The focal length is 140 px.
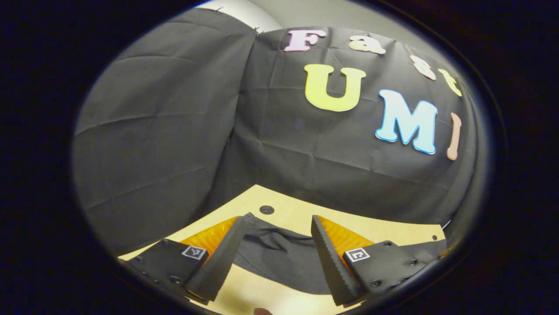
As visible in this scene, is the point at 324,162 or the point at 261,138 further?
the point at 261,138

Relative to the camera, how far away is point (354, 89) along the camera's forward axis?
61.2cm

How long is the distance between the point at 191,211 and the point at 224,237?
4.215 ft

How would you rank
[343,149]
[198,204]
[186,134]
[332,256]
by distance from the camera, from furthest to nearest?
[198,204] → [186,134] → [343,149] → [332,256]

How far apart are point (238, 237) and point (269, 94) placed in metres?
1.043

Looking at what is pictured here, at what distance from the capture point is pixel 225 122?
116.1 cm

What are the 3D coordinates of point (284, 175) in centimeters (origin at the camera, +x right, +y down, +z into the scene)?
(4.2, 11.6, 96.2)

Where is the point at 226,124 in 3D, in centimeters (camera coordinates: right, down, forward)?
(-48.1, -37.8, 117.6)

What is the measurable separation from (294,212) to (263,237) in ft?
0.720

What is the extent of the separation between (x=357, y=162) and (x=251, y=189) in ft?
1.988

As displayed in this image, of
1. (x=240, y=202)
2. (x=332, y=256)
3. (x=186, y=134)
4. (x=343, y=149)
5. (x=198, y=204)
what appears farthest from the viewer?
(x=198, y=204)

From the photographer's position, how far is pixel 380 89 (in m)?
0.524

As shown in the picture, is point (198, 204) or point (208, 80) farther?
point (198, 204)

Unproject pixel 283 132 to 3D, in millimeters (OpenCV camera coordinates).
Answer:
(28, -214, 919)

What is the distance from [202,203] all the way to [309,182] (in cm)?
102.1

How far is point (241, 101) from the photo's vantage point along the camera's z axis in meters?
1.114

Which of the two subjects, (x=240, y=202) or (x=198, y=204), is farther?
(x=198, y=204)

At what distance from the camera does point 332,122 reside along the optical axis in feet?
2.389

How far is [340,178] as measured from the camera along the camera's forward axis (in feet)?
2.464

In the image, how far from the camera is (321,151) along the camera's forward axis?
0.793m

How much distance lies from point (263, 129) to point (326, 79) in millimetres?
598

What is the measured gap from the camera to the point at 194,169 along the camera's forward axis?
1012 mm

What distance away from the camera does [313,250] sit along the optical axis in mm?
344
